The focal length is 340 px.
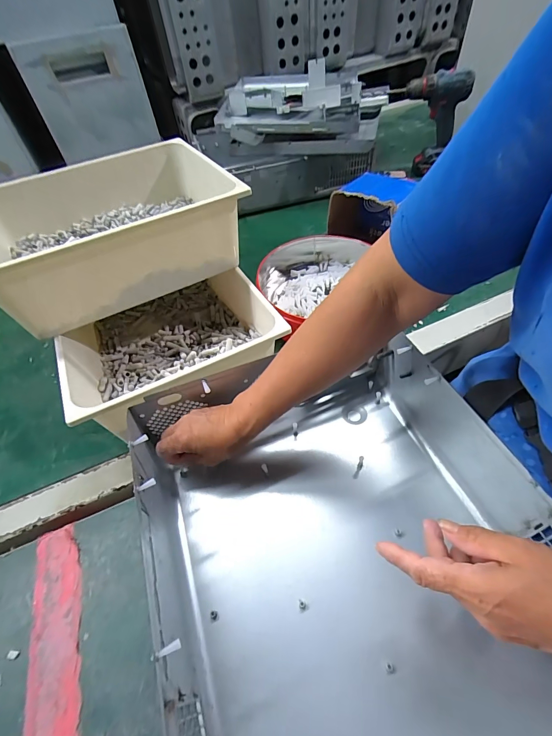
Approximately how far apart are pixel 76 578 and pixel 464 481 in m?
0.44

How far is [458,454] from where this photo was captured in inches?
14.85

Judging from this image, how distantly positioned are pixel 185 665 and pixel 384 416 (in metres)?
0.34

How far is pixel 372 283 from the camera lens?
28.4 centimetres

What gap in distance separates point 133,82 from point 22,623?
1147 mm

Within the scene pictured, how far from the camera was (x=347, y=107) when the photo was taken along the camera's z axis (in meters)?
0.81

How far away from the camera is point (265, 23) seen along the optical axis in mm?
1001

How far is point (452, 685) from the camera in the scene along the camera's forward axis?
27.9 centimetres

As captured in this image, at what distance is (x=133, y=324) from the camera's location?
2.059ft

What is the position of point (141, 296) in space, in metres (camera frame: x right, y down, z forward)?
(-0.186, -0.098, 0.484)

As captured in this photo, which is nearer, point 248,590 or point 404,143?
point 248,590

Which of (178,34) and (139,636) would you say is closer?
(139,636)

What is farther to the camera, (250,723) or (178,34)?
(178,34)

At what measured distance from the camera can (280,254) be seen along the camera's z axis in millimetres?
732

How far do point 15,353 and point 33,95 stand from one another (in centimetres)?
72.5

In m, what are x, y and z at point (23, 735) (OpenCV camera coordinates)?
(-0.212, 0.310, 0.279)

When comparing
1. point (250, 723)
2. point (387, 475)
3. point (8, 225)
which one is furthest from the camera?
point (8, 225)

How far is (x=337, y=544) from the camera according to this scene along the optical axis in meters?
0.36

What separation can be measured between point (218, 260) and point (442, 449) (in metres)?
0.40

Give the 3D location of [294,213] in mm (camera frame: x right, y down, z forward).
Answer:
(48, -381, 867)

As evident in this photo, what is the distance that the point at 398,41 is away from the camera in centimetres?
131.7

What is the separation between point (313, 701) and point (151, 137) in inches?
50.57

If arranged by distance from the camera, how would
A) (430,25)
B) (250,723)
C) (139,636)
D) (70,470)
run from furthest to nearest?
(430,25), (70,470), (139,636), (250,723)
